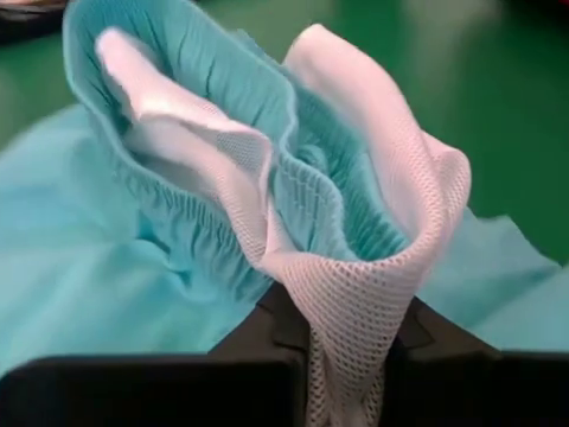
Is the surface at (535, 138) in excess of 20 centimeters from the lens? Yep.
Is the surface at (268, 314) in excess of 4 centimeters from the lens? Yep.
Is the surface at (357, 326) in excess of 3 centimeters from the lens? Yep.
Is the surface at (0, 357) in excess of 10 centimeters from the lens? Yep.
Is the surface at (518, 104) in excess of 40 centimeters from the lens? Nope.
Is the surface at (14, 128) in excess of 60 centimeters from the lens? Nope.
